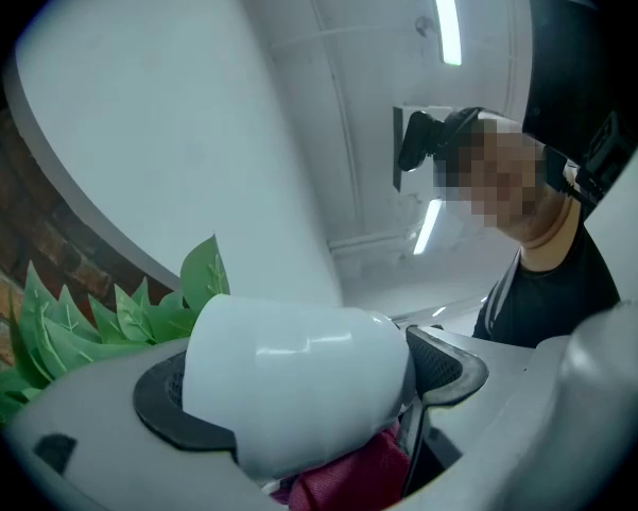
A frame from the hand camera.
(1) From where the camera stands, is the point at (x=278, y=156) or the point at (x=355, y=108) closer?
Solution: The point at (x=278, y=156).
(2) How far does the point at (x=235, y=220) lie from the point of view of this shot in inches?
Solution: 17.0 in.
(3) Can you measure the point at (x=269, y=377) to the point at (x=431, y=213) in inches?
Solution: 100.8 in.
(4) How much distance separates the camera from the point at (x=326, y=130) in inches?
Solution: 55.2 in.
(5) what depth is the point at (x=281, y=200) at
Use inches.
Solution: 33.3 in.
(6) camera to the point at (x=431, y=213) distance pls
Use inches.
Solution: 76.7 in.
(7) Camera distance of the point at (x=269, y=377) in inches?
Solution: 1.9 in.
